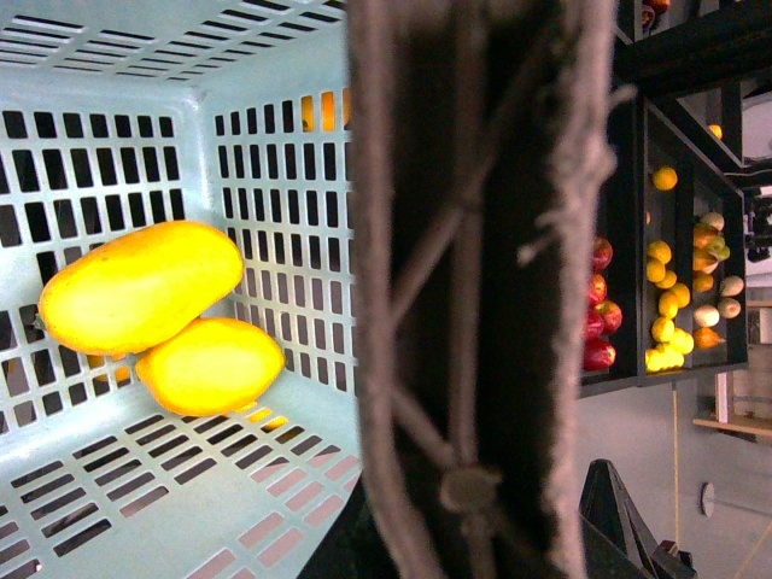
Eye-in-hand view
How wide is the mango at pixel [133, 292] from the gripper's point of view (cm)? About 6.1 cm, judging by the image.
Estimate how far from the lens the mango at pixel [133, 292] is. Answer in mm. Roughly 249 mm.
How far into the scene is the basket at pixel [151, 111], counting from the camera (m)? 0.293 m, roughly.
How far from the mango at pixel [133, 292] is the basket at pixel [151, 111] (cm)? Looks like 12.0 cm.
